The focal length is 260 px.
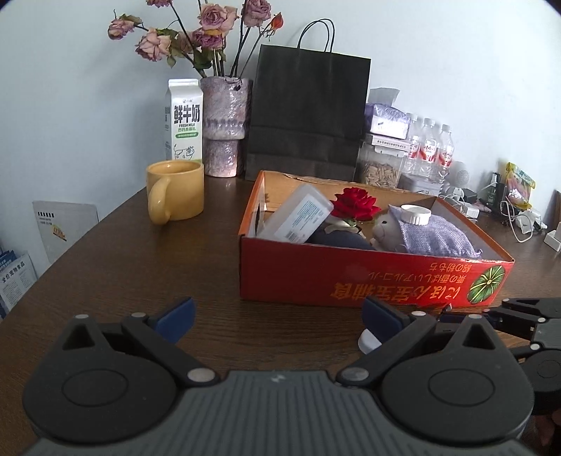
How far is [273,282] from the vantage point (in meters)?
0.23

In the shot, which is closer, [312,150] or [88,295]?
[88,295]

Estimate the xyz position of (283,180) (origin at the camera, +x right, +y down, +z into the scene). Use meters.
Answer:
(0.008, -0.086, 0.419)

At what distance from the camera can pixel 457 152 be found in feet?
2.14

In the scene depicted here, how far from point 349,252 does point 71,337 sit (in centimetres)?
20.0

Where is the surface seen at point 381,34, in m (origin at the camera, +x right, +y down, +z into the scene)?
(0.277, -0.538, 0.514)

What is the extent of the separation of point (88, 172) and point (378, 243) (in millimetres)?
895

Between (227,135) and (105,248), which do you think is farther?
(227,135)

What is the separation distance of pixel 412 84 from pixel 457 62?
0.20 meters

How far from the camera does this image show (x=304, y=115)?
540 millimetres

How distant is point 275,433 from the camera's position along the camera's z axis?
1.57 inches

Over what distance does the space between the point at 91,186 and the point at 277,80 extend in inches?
27.68

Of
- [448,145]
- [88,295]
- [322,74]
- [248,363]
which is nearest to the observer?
[248,363]

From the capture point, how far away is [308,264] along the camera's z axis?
222mm

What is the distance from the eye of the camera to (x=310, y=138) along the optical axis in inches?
22.06

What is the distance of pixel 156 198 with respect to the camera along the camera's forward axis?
1.043 ft

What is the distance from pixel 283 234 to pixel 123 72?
730 mm

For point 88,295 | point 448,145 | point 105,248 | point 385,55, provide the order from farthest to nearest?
point 448,145 → point 385,55 → point 105,248 → point 88,295

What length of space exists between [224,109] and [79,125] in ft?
1.85

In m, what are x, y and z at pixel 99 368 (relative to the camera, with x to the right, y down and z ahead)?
(-0.048, 0.036, 0.051)

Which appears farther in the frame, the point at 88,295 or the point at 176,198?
the point at 176,198

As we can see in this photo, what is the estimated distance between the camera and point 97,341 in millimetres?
65

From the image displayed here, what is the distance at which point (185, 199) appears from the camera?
376 mm
